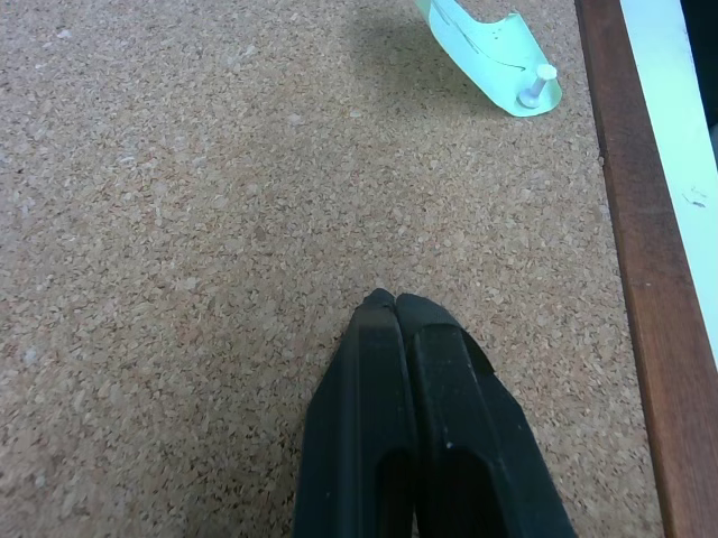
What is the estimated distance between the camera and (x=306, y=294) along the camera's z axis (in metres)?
0.106

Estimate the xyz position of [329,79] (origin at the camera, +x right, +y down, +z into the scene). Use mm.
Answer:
(-10, -63, 145)

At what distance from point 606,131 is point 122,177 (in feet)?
0.481

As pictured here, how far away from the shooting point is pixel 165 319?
3.95 inches

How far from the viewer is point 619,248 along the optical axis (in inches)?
4.71

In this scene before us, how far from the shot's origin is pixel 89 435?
0.088 m

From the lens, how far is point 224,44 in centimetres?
14.9

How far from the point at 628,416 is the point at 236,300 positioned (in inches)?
3.66

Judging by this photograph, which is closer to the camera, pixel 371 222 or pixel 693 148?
pixel 371 222

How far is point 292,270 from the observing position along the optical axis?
0.109 meters

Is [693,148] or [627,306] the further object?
[693,148]

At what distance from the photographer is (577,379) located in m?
0.101

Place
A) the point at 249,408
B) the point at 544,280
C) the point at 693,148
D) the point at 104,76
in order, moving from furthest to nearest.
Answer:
the point at 693,148
the point at 104,76
the point at 544,280
the point at 249,408

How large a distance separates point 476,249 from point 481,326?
22 mm

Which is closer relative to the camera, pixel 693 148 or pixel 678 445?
pixel 678 445

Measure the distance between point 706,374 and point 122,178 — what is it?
15.4 centimetres

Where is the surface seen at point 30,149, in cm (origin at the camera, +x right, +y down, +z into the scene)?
(-9.1, -3.4, 12.1)

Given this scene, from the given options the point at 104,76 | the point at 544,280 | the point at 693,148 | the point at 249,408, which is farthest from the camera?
the point at 693,148

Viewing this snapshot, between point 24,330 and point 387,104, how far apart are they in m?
0.115

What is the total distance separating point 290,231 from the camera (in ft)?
0.376

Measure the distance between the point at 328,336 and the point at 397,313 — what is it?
0.018 metres

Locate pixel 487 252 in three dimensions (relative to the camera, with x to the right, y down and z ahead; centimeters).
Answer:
(3.4, -0.5, 11.6)

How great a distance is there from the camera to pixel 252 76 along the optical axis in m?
0.142
